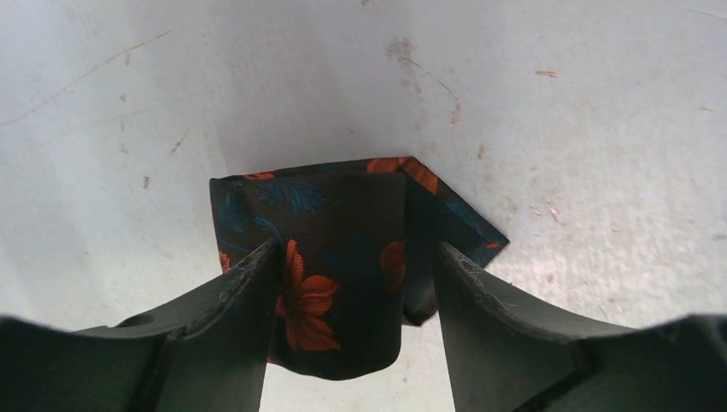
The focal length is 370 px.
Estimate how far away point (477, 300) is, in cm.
9.4
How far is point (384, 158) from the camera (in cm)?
16.1
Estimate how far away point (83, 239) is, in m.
0.23
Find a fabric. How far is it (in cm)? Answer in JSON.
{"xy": [359, 215], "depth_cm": 12.4}
